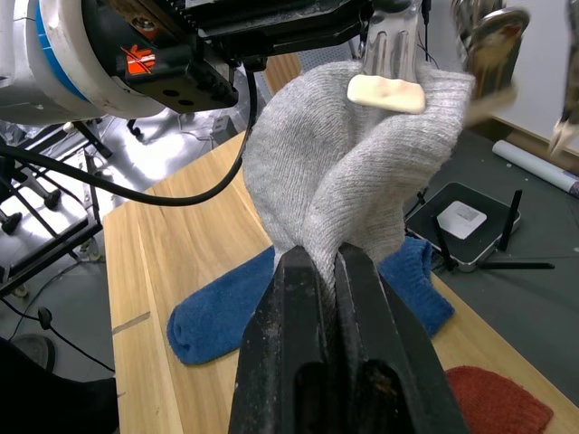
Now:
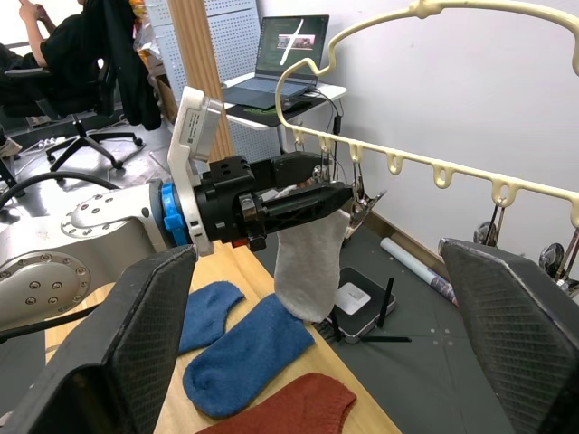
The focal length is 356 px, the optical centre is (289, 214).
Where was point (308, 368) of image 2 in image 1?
[455, 356]
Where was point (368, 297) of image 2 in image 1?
[484, 216]
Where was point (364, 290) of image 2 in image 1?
[477, 208]
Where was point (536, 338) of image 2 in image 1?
on the gripper
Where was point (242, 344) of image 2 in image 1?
hidden
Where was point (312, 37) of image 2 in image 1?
out of view
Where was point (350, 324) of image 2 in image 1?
[464, 250]
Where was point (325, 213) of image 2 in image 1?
moved
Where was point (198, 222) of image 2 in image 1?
moved
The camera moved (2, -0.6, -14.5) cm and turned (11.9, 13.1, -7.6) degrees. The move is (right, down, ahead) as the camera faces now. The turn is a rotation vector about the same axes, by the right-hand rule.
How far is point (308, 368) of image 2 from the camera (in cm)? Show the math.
Same point in image 1: (455, 356)
Lens distortion: small
With the camera's turn undone = (455, 356) rotated by (-11.9, -13.1, 7.6) degrees = (352, 453)
Parallax in y = 453 - 368 = 85 px
Pixels from centre = 453 - 214 = 239 px
Depth = (focal length · move down - pixels from centre · move ahead) / parallax = (356 · (-0.6) - 239 · (-14.5)) / 85 = (-213.6 - (-3465.5)) / 85 = 3251.9 / 85 = 38.3 cm
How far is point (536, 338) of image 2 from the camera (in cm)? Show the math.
Same point in image 1: it moves with the camera, so can't triangulate
Estimated depth ≈ 6.5 cm
